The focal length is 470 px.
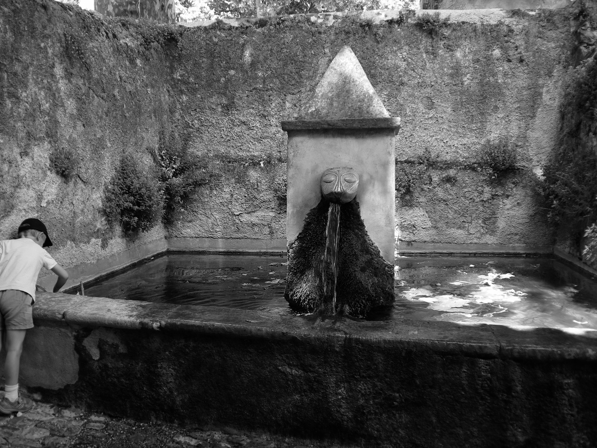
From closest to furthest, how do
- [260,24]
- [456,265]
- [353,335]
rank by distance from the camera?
[353,335]
[456,265]
[260,24]

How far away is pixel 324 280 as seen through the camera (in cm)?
343

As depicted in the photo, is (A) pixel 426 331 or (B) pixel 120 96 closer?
(A) pixel 426 331

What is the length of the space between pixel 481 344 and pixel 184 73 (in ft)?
20.4

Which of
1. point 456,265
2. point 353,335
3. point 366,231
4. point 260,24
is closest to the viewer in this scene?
point 353,335

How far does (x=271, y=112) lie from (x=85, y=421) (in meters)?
5.23

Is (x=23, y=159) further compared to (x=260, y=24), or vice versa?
(x=260, y=24)

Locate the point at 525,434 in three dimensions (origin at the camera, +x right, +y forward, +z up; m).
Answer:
(0.96, 2.00, -0.89)

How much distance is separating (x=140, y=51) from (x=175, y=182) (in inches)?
72.4

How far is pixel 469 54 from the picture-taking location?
649 cm

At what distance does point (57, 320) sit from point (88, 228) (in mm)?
2742

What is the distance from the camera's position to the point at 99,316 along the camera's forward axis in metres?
2.38

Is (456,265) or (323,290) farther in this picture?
(456,265)

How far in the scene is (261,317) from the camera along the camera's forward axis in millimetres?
2327

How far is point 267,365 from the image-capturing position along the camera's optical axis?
2.22 m

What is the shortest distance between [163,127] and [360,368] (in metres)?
5.61

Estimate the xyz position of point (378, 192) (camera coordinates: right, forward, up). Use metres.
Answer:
(0.57, 3.37, 0.23)

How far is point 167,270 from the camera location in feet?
17.7

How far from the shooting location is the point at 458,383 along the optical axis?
2.03 metres

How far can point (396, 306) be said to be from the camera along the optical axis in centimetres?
365

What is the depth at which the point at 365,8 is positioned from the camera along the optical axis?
1829cm

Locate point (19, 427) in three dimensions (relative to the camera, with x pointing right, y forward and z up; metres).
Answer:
(-1.44, 2.35, -1.05)

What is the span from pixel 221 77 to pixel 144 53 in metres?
1.14
